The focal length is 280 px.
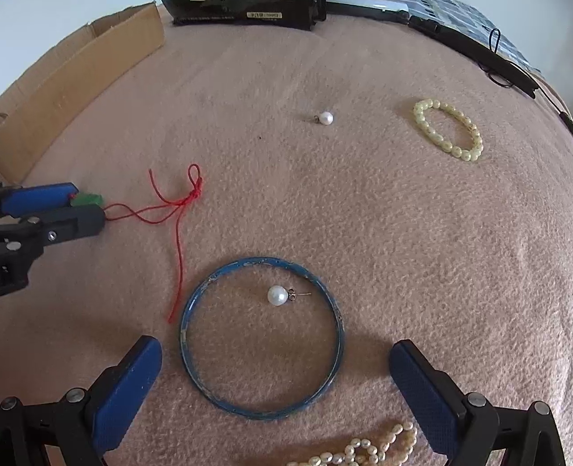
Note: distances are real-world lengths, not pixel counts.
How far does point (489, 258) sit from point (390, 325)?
0.243ft

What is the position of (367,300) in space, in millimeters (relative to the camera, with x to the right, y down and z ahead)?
(36, 29, 115)

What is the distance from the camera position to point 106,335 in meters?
0.106

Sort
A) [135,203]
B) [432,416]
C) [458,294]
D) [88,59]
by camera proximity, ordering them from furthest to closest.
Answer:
1. [88,59]
2. [135,203]
3. [458,294]
4. [432,416]

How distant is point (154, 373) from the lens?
0.093 metres

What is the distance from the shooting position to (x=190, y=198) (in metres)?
0.139

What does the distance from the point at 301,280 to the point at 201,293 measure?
0.045 m

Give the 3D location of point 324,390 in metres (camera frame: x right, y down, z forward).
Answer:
(0.016, 0.061, 0.095)

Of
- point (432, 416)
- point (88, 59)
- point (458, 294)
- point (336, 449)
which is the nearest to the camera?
point (432, 416)

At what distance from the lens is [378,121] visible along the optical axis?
17.1cm

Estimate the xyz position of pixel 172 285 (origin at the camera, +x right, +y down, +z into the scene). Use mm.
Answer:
(-53, 24, 119)

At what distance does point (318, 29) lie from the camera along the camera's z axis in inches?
10.56

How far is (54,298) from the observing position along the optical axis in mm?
114

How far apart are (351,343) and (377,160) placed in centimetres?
10.3

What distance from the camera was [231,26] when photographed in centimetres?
28.3

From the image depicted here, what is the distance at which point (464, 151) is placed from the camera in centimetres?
15.6

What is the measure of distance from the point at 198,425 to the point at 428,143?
8.12 inches

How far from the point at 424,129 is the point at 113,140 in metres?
0.226

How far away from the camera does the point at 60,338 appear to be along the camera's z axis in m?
0.104

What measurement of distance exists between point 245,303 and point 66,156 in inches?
7.97

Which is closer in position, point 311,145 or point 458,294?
point 458,294

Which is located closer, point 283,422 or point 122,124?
point 283,422

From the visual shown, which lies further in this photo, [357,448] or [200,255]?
[200,255]
